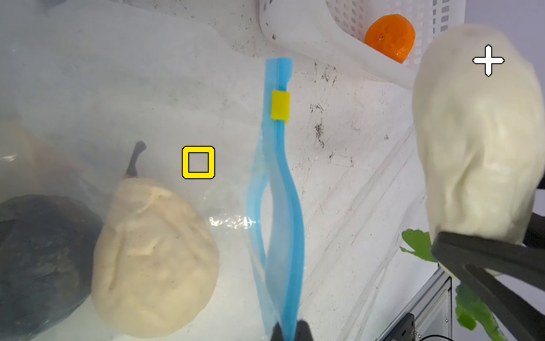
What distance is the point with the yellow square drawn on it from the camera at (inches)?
The point with the yellow square drawn on it sits about 9.2 in away.

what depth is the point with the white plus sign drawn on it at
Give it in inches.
Roughly 3.6 in from the viewpoint.

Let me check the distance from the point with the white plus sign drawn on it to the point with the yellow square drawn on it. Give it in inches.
The distance is about 7.9 in.

